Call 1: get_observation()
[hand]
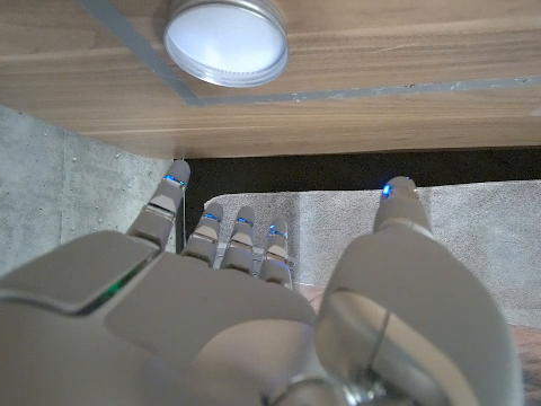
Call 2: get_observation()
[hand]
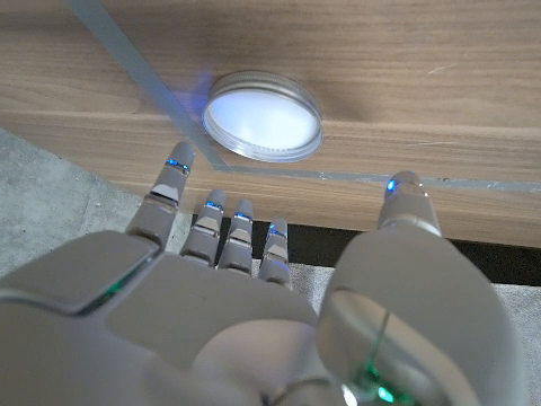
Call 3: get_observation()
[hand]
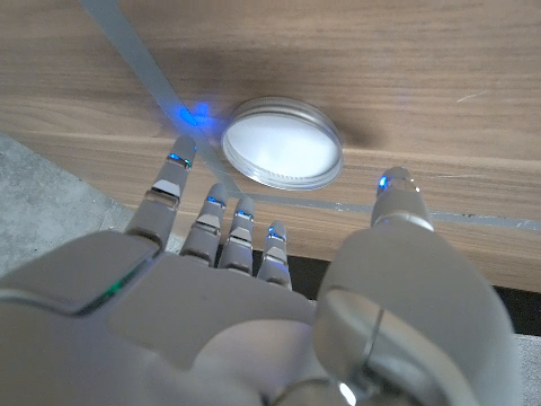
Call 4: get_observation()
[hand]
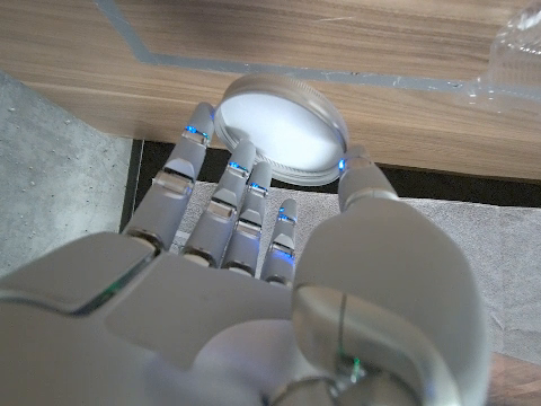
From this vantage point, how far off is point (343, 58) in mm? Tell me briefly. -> Roughly 241 millimeters from the viewpoint.
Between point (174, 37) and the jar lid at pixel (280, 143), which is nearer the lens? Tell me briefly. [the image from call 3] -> point (174, 37)
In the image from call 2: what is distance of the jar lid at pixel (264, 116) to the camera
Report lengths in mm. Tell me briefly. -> I'd estimate 171 millimeters.
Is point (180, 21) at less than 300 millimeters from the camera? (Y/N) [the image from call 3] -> Y
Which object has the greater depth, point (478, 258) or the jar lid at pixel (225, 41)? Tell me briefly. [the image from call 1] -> It's point (478, 258).
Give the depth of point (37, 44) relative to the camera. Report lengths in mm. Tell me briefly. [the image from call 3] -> I'd say 152 millimeters.
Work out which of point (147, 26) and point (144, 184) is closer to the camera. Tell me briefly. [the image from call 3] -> Point (147, 26) is in front.
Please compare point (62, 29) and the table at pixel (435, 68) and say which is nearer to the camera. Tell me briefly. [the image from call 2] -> It's the table at pixel (435, 68).
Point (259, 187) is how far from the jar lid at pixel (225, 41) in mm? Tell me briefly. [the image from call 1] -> I'd say 349 millimeters.
